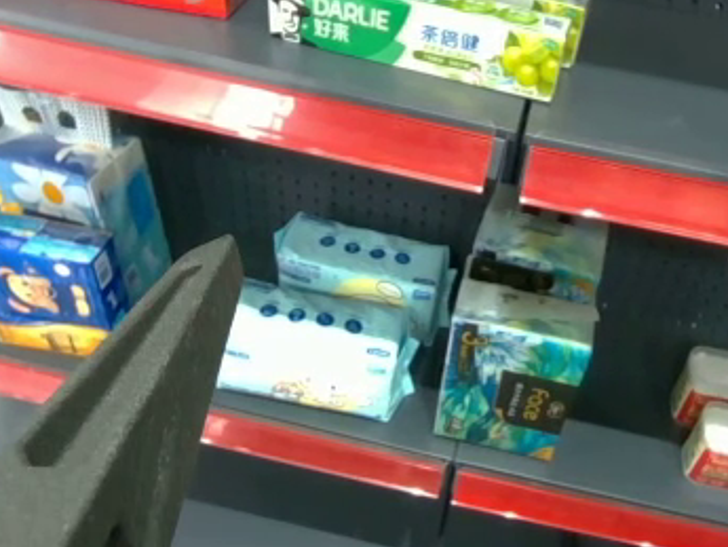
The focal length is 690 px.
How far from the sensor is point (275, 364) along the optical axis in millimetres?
745

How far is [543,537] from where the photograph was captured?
99.9cm

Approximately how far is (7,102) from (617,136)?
65.7 cm

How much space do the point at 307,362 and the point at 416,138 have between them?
33.7cm

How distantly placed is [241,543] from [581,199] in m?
0.817

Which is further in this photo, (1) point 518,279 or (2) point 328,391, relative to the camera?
(2) point 328,391

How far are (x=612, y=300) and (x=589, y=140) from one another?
0.401 metres

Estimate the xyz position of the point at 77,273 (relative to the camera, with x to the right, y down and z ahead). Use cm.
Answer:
(-27.9, 0.1, 72.6)

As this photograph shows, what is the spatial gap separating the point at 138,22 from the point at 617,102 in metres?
0.358

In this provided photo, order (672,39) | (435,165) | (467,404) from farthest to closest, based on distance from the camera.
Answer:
(467,404), (672,39), (435,165)

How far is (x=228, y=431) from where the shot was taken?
2.512 ft

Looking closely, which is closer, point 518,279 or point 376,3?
point 376,3

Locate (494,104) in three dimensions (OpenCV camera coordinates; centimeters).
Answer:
(9.5, -12.0, 48.5)

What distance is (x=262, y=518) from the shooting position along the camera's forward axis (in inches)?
42.40

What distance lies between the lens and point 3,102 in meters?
0.803

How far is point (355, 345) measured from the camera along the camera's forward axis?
718 millimetres

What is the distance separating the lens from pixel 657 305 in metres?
0.790

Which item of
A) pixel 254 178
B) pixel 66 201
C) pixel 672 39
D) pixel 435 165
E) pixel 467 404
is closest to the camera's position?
pixel 435 165

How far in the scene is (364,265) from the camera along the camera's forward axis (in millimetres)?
809

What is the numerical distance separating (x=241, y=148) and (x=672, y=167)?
541 mm

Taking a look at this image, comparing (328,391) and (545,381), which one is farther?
(328,391)

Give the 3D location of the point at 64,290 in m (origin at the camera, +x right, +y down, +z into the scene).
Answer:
(-0.298, 0.018, 0.746)

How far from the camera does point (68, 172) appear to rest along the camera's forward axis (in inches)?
29.70
